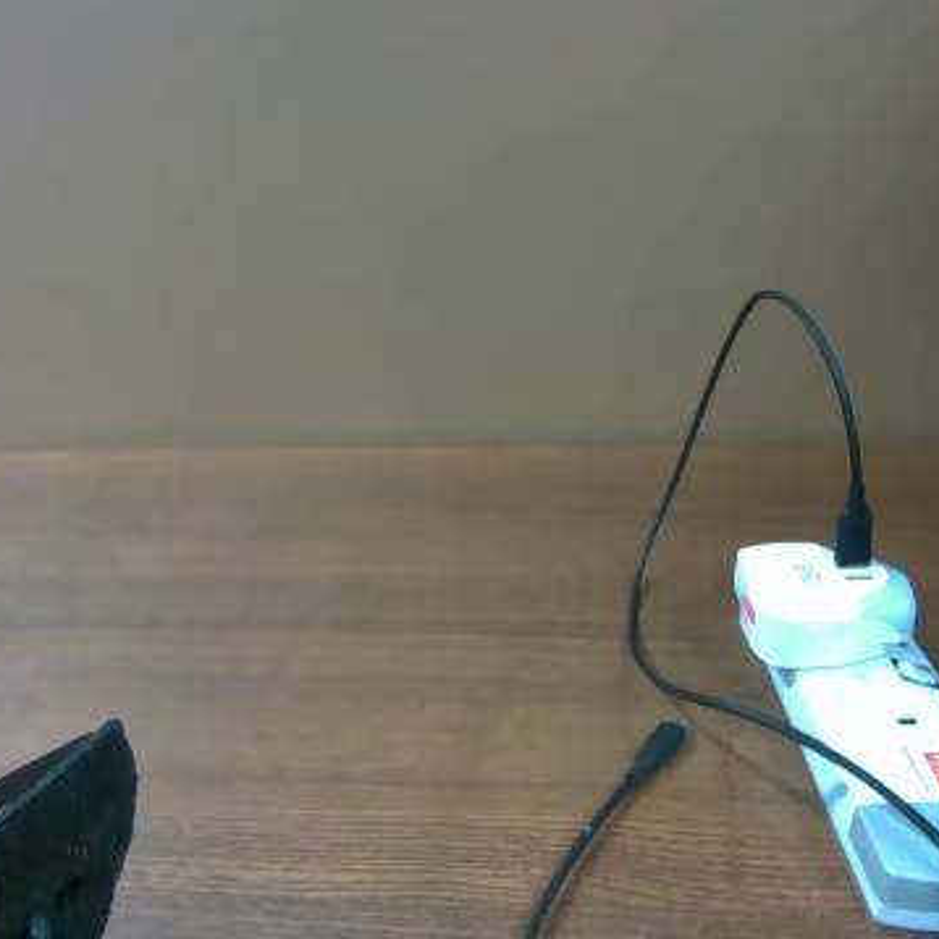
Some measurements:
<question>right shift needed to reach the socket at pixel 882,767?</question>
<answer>Yes</answer>
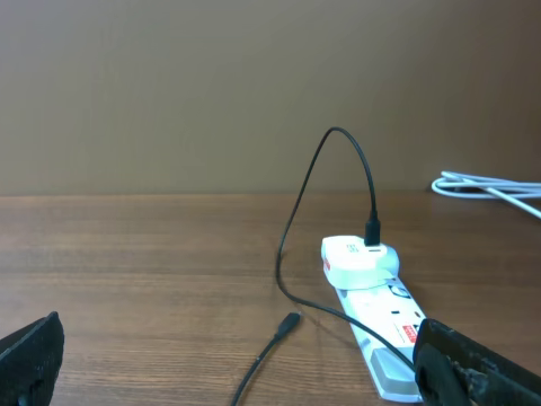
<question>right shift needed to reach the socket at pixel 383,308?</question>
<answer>Yes</answer>
